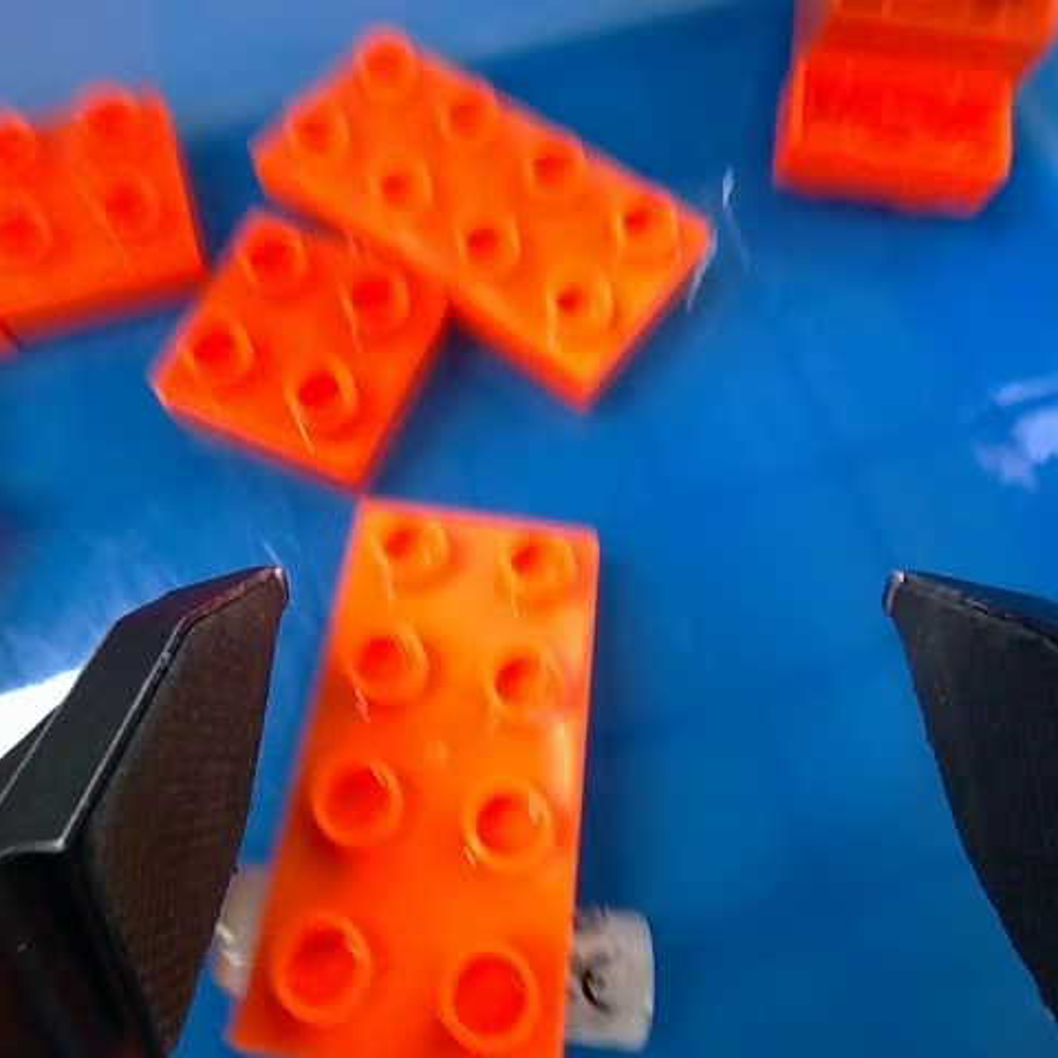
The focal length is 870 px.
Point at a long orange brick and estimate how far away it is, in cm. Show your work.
Pixel: (426, 772)
Opposite edges: (299, 775), (580, 801)
Apparent span = √((580 − 299)² + (801 − 775)²) = 282 px
True span ≈ 3.3 cm
Depth = focal length × true span ÷ apparent span = 870 × 3.3 ÷ 282 = 10.2 cm
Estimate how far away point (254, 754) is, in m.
0.086
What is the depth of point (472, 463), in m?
0.133
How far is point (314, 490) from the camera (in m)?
0.131
